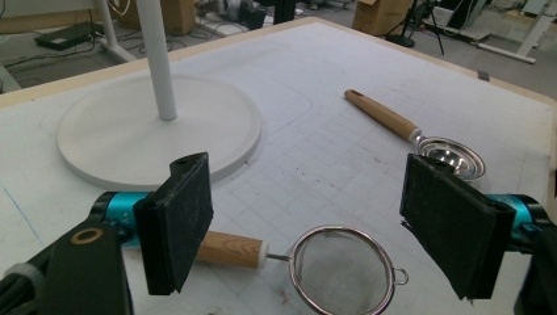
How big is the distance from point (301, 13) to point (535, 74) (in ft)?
7.199

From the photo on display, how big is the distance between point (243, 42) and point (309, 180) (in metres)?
0.363

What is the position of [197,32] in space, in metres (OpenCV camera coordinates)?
(-0.636, -0.986, 2.233)

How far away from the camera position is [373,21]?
2.569 m

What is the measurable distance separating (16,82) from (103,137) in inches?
65.85

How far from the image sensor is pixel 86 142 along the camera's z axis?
272 mm

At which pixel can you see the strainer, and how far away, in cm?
(342, 269), 21.6 cm

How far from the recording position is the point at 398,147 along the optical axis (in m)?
0.342

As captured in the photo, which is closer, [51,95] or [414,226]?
[414,226]

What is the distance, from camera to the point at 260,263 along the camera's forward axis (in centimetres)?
19.0

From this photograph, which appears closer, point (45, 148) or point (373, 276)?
point (373, 276)

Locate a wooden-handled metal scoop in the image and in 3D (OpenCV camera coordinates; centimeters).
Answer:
[422,138], at (17.2, -2.3, 34.1)

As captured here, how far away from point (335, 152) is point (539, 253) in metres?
0.260

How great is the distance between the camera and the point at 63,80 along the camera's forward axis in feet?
1.249

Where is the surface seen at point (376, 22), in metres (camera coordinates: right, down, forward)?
(0.883, -1.217, 2.564)

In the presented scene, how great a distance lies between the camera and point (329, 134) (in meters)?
0.345

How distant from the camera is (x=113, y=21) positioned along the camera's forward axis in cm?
216.4

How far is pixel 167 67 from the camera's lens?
279 mm

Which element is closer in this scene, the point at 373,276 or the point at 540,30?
the point at 373,276
